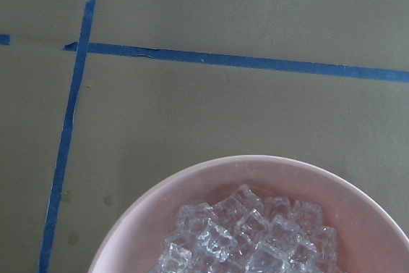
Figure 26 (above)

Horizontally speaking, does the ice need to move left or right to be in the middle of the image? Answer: left
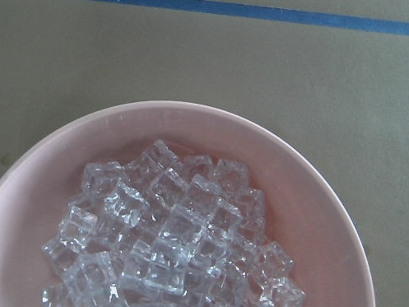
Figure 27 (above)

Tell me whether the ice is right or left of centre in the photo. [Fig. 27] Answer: left
